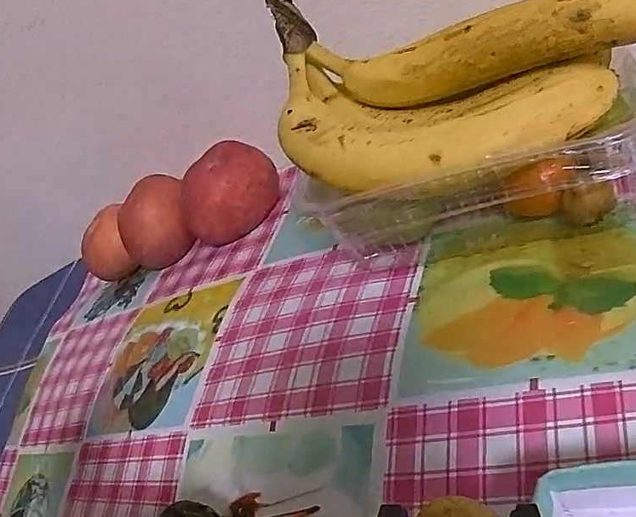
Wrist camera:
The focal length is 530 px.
Which is closer to where the photo was taken from, the spot at pixel x=75, y=447 or the spot at pixel x=183, y=146? the spot at pixel x=75, y=447
how far away is the spot at pixel x=246, y=327 from the camera in this shot
(in mm) 305 millimetres
Please report the distance between the lens and the spot at pixel x=17, y=411. (in mm) 443 millimetres
i need the depth for the spot at pixel x=627, y=488
(in mm) 121 millimetres
depth check: the spot at pixel x=287, y=413 beyond the spot at pixel x=492, y=2? (yes/no) no
Can you measure the spot at pixel x=17, y=411 to the spot at pixel x=75, y=447 in mm? 166 millimetres
Say how far the spot at pixel x=183, y=146 is from the spot at pixel x=627, y=488. (in mm) 452 millimetres
